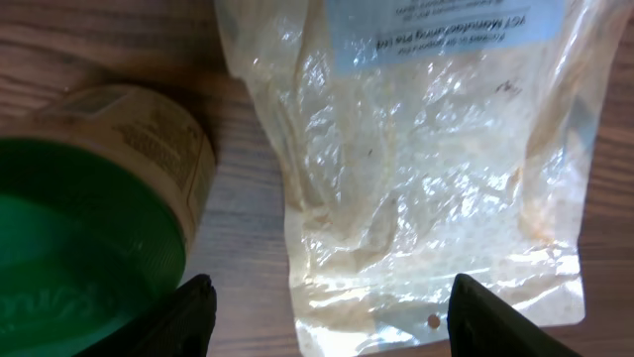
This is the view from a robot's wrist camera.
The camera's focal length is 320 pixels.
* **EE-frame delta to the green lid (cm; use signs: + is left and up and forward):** 4.8, 2.8, -1.5
